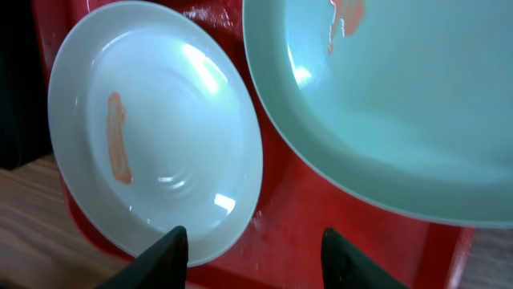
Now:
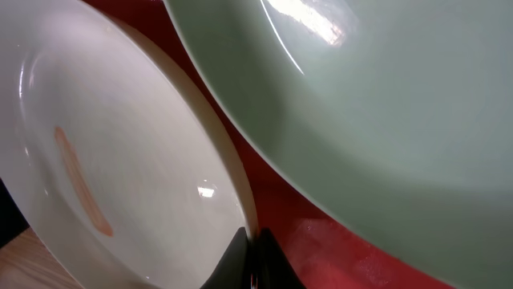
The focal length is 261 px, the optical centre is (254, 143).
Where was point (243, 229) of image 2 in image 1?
on the gripper
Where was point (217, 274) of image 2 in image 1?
on the gripper
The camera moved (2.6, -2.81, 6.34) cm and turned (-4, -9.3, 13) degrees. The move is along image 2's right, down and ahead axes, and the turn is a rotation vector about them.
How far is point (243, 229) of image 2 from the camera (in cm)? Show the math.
Match in image 1: it moves with the camera, so can't triangulate
Depth by eye ≈ 8.8 cm
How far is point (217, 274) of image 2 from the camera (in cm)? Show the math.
Match in image 1: it moves with the camera, so can't triangulate
Depth by eye ≈ 6.0 cm
